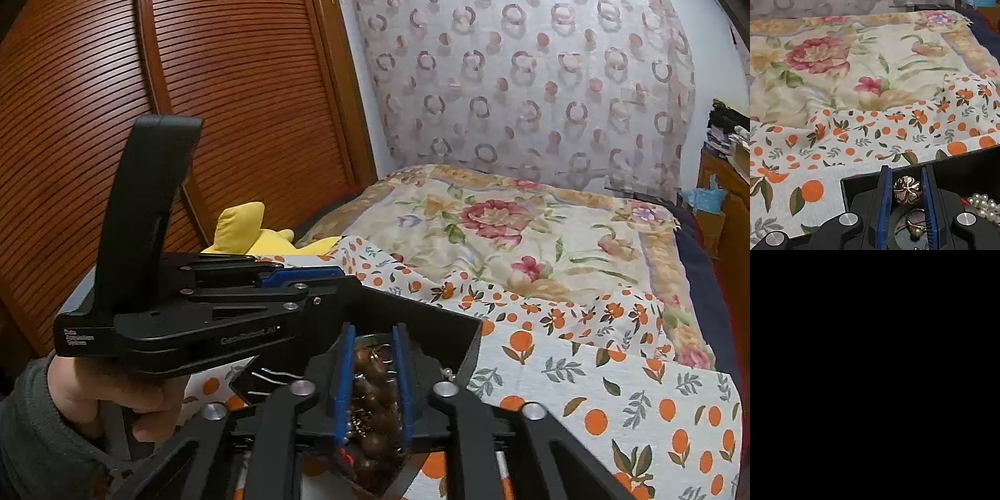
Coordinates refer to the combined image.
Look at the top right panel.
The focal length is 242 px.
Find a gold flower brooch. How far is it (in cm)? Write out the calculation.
Location: (906, 190)
Opposite edges: (907, 175), (907, 204)
Span in pixels = 204 - 175 = 29 px
Physical span ≈ 1.6 cm
Depth = focal length · physical span / span in pixels = 242 · 1.6 / 29 = 13.4 cm
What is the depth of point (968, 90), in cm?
61.9
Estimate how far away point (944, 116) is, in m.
0.61
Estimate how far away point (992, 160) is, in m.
0.18
